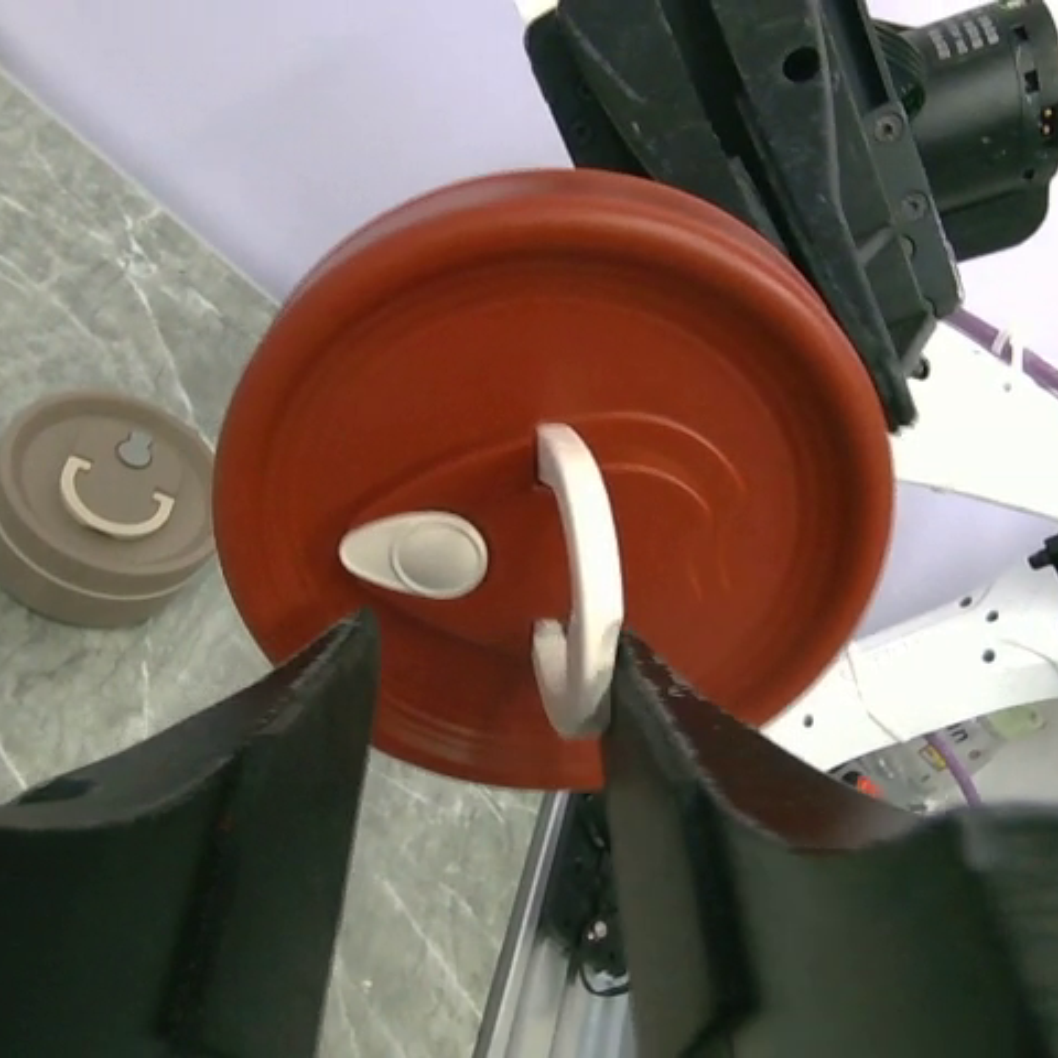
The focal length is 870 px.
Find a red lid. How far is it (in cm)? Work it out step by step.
Pixel: (589, 298)
Edges: (234, 598), (857, 357)
Span in the image = sqrt((857 - 234)**2 + (598 - 357)**2) = 668 px
Physical span ~ 10.6 cm
Depth = focal length * physical span / span in the image = 870 * 10.6 / 668 = 13.8 cm
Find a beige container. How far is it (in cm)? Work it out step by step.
Pixel: (93, 523)
Edges: (93, 393), (93, 627)
Span in the image = 627 - 393 = 234 px
Physical span ~ 12.4 cm
Depth = focal length * physical span / span in the image = 870 * 12.4 / 234 = 46.1 cm
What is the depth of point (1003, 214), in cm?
27.3
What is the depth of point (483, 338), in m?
0.132
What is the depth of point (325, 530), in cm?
14.7
